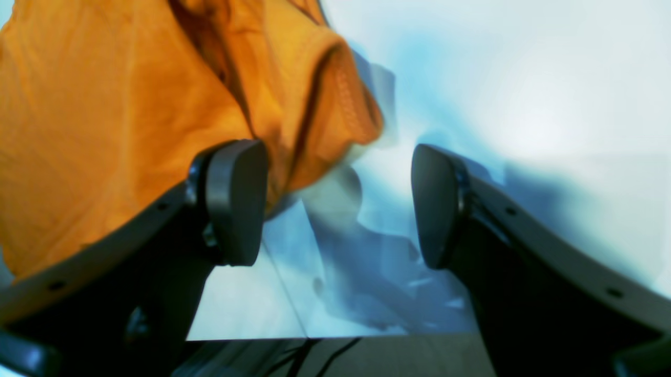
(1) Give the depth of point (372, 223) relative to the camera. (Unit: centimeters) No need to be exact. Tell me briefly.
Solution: The camera is separated from point (372, 223) by 13 cm.
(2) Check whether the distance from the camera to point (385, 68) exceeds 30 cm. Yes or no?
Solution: No.
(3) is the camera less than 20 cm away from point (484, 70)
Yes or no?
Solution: Yes.
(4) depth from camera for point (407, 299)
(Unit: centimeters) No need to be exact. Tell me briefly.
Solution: In camera coordinates, point (407, 299) has a depth of 13 cm.
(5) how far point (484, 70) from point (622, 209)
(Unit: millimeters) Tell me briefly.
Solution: The vector from point (484, 70) to point (622, 209) has a length of 62 mm.
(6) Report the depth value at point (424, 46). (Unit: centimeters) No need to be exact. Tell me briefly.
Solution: Seen from the camera, point (424, 46) lies at a depth of 10 cm.
